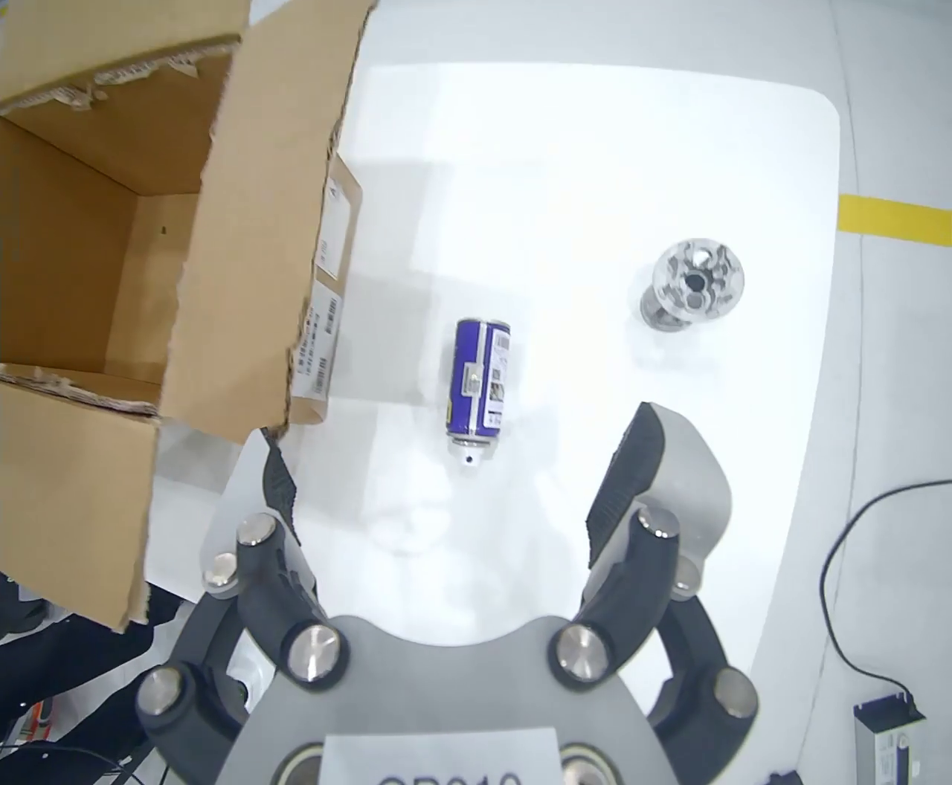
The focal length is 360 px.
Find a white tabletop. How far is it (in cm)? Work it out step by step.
Position in the image: (595, 149)
Opposite edges: (340, 333), (815, 387)
Apparent size = √((815 − 340)² + (387 − 333)²) = 478 px
Physical size ≈ 40.1 cm
Depth = focal length × physical size ÷ apparent size = 360 × 40.1 ÷ 478 = 30.2 cm
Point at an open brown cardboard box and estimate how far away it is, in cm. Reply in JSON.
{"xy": [245, 223], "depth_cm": 17.9}
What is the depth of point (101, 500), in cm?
18.0
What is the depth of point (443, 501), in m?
0.314
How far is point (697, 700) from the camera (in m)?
0.061
